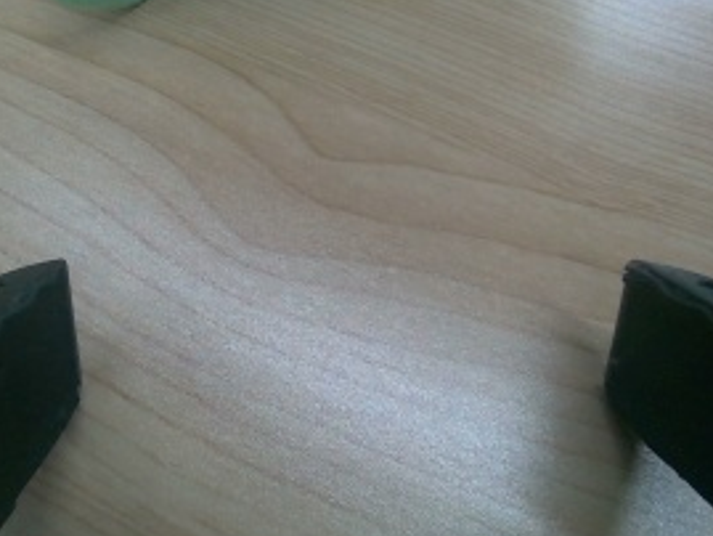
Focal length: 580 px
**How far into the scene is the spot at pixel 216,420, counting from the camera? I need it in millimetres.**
94 millimetres

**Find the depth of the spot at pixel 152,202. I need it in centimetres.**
11 centimetres

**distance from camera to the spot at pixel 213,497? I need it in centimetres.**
9 centimetres

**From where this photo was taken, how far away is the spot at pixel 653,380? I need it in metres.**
0.08 metres

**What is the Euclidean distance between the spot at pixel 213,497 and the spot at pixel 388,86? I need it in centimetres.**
9 centimetres

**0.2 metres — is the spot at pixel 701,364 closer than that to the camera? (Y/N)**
Y

